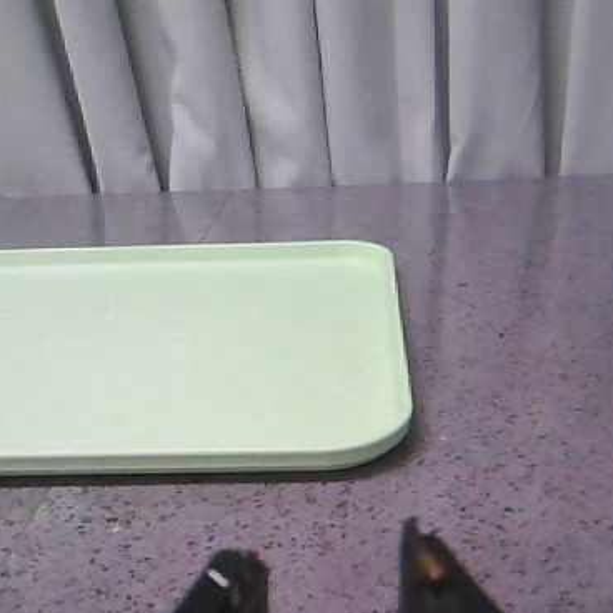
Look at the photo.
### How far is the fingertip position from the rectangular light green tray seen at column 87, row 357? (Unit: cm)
31.1 cm

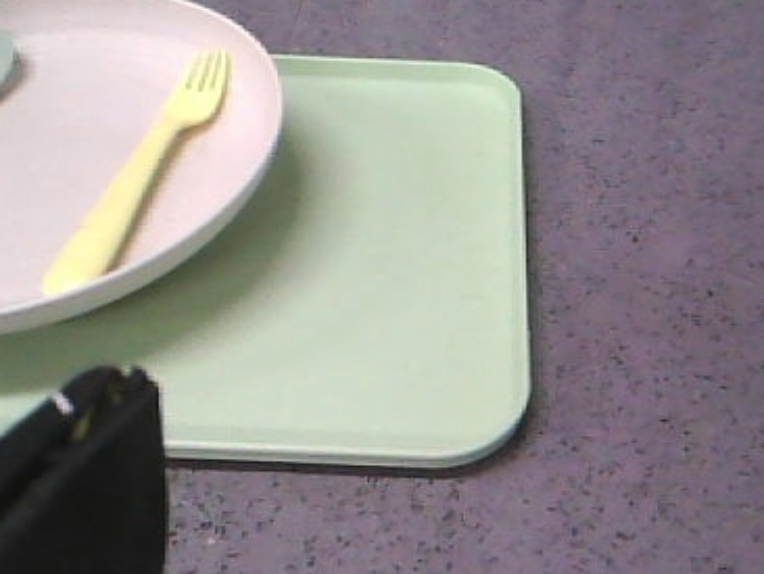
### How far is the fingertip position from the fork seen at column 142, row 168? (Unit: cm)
39.7 cm

